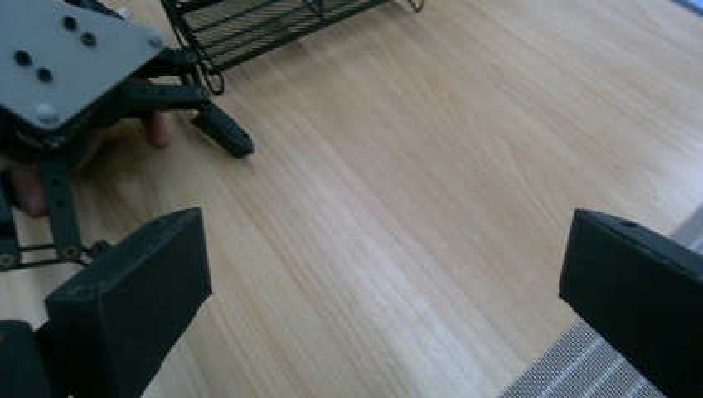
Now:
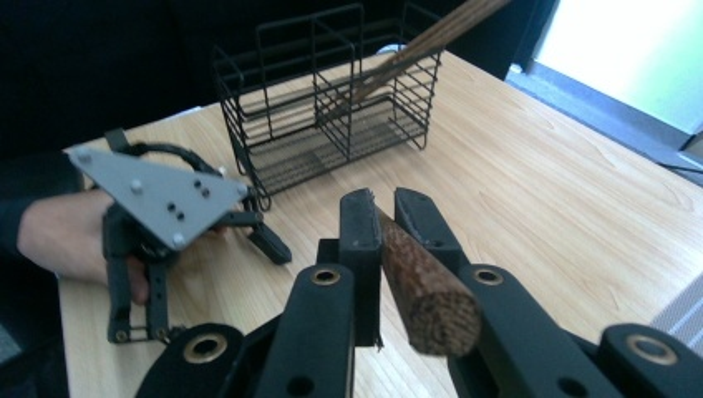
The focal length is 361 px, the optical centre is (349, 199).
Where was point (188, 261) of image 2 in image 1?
[120, 159]
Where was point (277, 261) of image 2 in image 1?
[236, 152]
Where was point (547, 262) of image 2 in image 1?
[574, 147]
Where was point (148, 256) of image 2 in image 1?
[32, 147]
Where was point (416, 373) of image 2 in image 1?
[414, 283]
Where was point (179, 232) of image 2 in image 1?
[48, 103]
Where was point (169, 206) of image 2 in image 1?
[19, 58]
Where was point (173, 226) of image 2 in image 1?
[33, 91]
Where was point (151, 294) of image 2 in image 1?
[48, 201]
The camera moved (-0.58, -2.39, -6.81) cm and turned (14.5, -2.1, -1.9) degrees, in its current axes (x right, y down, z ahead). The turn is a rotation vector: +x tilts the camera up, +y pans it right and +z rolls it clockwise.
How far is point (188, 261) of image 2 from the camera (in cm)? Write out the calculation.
Same point in image 1: (120, 159)
Lens distortion: small
With the camera's turn undone = (120, 159) rotated by (-14.5, 2.1, 1.9) degrees = (138, 243)
Disparity in x = 138 - 188 = -50 px
Pixels from centre = 138 - 349 = -211 px
Depth = (focal length · move right - pixels from centre · move ahead) / disparity = (361 · (-0.58) - (-211) · (-6.81)) / (-50) = (-209.38 - 1436.91) / (-50) = -1646.29 / (-50) = 32.9 cm
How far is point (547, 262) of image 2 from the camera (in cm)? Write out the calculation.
Same point in image 1: (574, 147)
Lens distortion: small
With the camera's turn undone = (574, 147) rotated by (-14.5, 2.1, 1.9) degrees = (593, 247)
Disparity in x = 593 - 547 = 46 px
Pixels from centre = 593 - 349 = 244 px
Depth = (focal length · move right - pixels from centre · move ahead) / disparity = (361 · (-0.58) - 244 · (-6.81)) / 46 = (-209.38 - (-1661.64)) / 46 = 1452.26 / 46 = 31.6 cm
